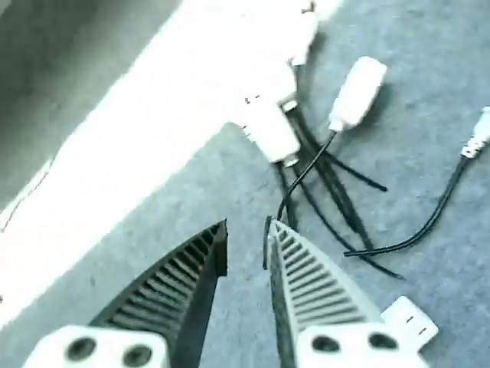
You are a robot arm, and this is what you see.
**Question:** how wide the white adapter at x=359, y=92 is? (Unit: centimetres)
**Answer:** 2.6 cm

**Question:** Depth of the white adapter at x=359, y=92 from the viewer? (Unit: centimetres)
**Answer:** 24.8 cm

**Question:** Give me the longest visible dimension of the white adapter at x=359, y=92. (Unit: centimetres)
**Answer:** 5.5 cm

